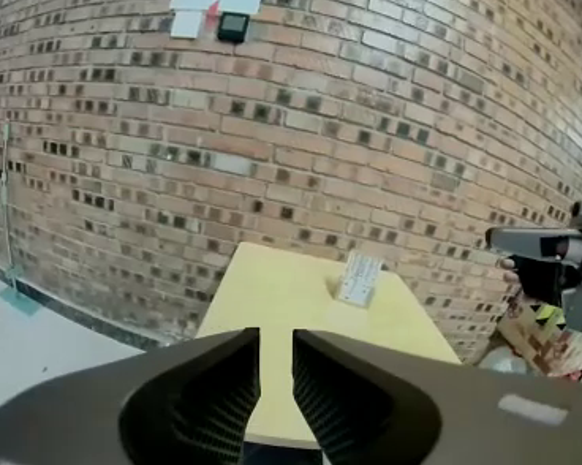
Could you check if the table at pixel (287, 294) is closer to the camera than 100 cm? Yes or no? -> yes
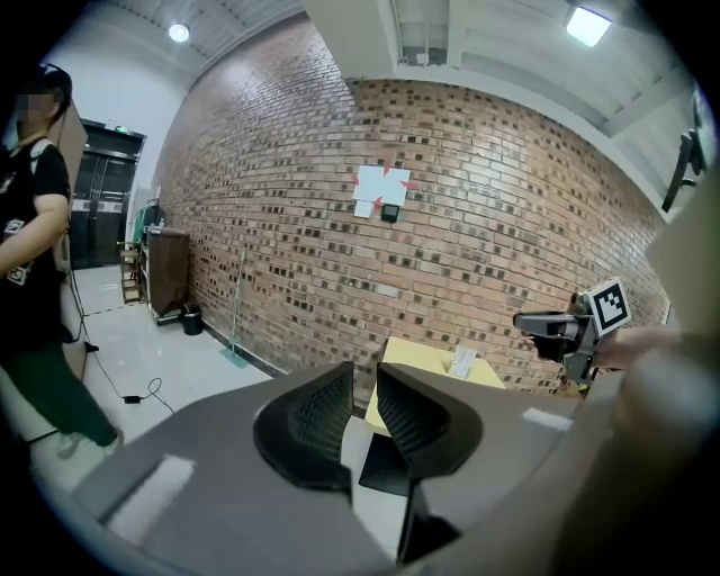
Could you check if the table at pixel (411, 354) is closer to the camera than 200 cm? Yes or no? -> yes
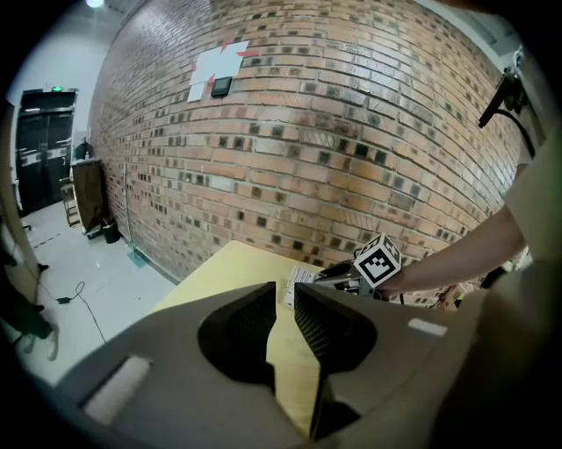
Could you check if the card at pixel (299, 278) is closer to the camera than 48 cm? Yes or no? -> yes
